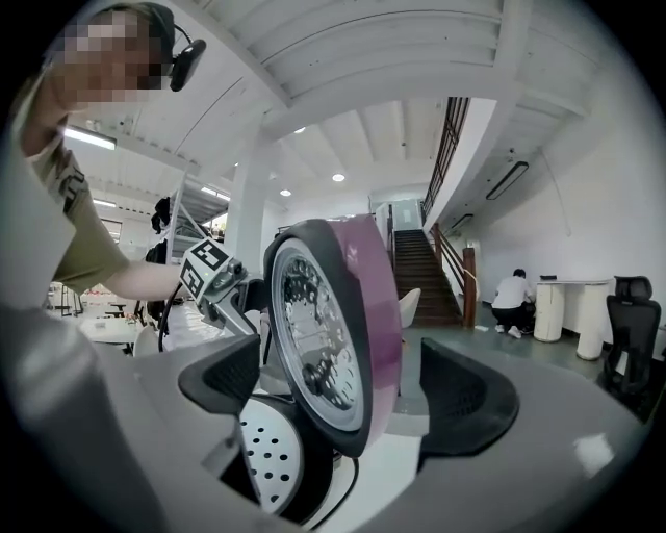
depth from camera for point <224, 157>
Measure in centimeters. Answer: 155.8 centimeters
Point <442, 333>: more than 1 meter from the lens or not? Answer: Yes
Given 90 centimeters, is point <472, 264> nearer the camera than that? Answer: No
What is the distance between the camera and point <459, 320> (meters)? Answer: 2.219 meters
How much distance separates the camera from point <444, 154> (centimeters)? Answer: 251.4 centimeters
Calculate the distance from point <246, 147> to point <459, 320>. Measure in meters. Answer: 3.841 meters
